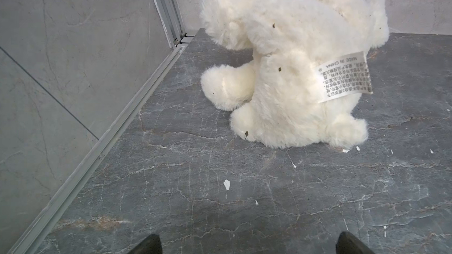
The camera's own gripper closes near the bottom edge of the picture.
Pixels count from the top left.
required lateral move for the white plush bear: right
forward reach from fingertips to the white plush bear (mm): 71
